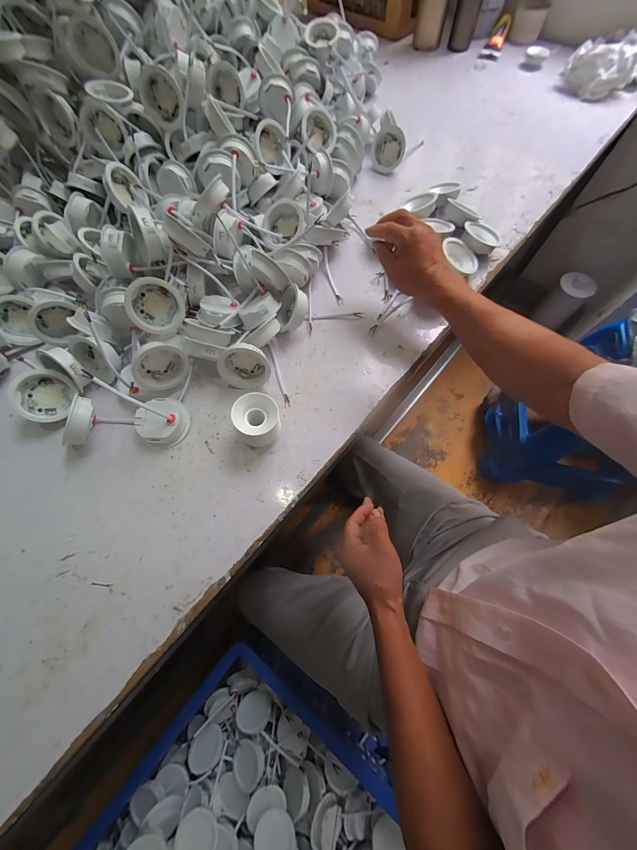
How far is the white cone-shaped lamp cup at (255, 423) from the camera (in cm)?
38.9
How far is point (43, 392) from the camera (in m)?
0.401
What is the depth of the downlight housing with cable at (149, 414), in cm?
38.1
